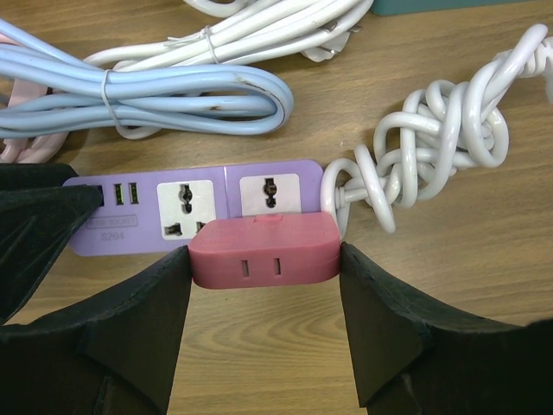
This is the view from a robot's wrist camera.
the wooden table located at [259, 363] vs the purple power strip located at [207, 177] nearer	the purple power strip
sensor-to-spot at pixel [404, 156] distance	0.18 m
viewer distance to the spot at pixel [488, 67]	0.16 m
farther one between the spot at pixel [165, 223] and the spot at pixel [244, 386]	the spot at pixel [244, 386]
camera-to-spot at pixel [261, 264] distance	0.14 m
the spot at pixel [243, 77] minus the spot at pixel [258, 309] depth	-0.08 m
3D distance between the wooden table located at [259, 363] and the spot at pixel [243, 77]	0.19 m
